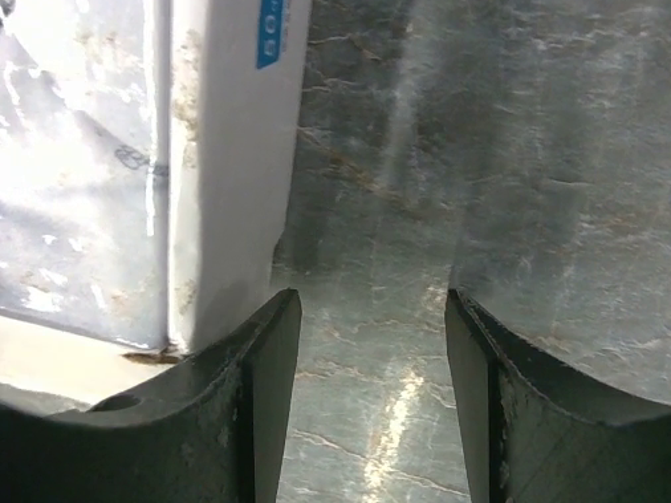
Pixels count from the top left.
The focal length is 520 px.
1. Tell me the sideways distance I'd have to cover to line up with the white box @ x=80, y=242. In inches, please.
2 inches left
